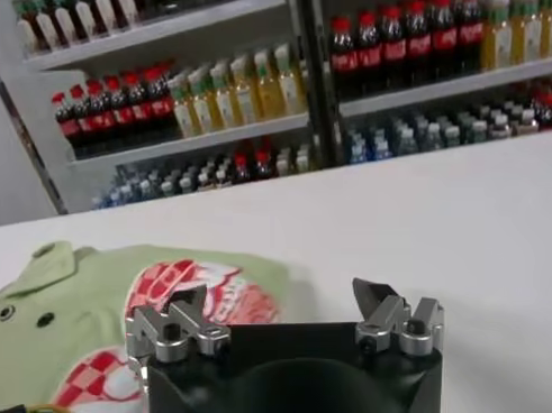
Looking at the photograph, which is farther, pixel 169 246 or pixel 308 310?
pixel 169 246

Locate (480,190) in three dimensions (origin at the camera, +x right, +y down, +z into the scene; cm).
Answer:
(20.4, -1.6, 37.2)

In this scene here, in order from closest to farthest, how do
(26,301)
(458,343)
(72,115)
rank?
(458,343) < (26,301) < (72,115)

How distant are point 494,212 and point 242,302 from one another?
23.5 centimetres

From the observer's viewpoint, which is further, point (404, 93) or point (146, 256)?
point (404, 93)

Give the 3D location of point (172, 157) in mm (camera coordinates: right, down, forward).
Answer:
(-430, -202, 1546)

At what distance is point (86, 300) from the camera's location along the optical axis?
0.34 m

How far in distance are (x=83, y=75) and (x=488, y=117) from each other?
1538 millimetres

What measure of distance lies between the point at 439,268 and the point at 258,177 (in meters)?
1.05

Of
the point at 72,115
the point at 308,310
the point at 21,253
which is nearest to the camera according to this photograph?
the point at 308,310

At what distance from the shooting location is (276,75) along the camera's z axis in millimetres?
1189

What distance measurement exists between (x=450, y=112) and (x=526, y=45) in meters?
0.31

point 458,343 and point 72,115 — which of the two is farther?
point 72,115

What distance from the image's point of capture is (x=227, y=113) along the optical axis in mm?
1228

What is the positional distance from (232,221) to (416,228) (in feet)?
0.68

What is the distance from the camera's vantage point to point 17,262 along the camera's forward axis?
0.48m

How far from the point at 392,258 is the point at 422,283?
3.9cm

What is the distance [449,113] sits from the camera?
4.340 ft

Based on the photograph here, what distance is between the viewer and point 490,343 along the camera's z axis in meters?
0.21

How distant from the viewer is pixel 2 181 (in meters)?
2.15

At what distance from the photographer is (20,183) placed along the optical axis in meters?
2.15

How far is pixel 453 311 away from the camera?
0.24 meters

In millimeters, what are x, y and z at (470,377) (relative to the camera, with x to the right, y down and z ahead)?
(103, 91, 197)
